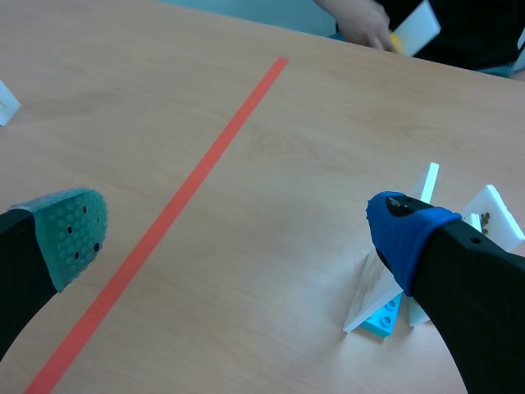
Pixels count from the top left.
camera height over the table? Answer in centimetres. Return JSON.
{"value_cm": 32}

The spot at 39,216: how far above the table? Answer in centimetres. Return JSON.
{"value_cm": 25}

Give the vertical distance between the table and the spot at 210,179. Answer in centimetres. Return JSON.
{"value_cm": 0}

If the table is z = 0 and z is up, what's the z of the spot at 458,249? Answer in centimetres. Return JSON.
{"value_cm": 25}

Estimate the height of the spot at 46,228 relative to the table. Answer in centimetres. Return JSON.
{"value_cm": 24}

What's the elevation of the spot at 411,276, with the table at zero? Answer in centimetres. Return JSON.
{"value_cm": 23}

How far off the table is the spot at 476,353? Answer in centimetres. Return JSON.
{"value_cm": 24}

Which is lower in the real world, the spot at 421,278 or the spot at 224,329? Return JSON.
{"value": "spot at 224,329"}

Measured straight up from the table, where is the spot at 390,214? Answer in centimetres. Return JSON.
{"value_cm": 24}

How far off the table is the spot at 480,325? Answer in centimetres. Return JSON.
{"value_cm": 25}

